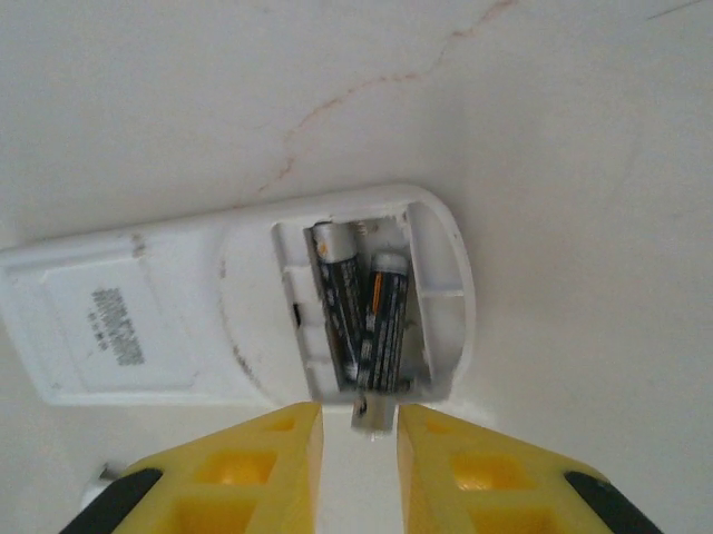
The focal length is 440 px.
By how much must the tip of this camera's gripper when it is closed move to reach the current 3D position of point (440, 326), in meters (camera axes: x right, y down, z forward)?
(0.021, -0.018, 0.019)

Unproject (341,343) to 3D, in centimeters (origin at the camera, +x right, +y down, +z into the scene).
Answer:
(-0.3, 1.9, 11.1)

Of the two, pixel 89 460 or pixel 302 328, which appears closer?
pixel 302 328

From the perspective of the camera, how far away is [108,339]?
0.128 metres

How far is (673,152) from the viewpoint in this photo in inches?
3.67

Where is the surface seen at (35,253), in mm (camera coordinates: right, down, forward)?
(-92, -4, 125)

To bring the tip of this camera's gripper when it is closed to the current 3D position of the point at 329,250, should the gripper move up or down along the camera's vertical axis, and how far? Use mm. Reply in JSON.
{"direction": "up", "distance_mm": 37}

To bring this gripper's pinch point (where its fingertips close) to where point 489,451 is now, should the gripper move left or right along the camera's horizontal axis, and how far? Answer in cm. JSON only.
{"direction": "right", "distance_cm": 2.1}

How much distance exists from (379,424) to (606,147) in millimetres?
80

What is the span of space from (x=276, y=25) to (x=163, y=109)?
4.0 centimetres

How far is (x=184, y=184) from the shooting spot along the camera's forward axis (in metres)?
0.125

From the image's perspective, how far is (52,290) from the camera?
0.128 m

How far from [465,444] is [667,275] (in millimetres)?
68

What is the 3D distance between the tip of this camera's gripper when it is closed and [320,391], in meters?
0.023

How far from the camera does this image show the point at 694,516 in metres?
0.117

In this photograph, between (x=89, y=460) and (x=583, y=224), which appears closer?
(x=583, y=224)

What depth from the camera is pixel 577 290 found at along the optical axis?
4.22 inches

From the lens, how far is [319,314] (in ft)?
0.356

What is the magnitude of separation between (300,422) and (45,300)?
0.098 meters

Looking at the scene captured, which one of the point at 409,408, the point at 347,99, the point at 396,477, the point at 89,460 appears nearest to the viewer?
the point at 409,408

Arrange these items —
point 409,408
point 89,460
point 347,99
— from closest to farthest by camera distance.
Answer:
point 409,408 → point 347,99 → point 89,460

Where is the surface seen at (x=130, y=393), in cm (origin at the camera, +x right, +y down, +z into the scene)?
(-6.8, 3.9, 13.3)

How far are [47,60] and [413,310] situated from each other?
125mm

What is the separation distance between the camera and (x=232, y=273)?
4.25 inches

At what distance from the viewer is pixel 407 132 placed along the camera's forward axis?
10.6cm

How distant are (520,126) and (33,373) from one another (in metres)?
0.163

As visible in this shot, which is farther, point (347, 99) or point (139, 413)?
point (139, 413)
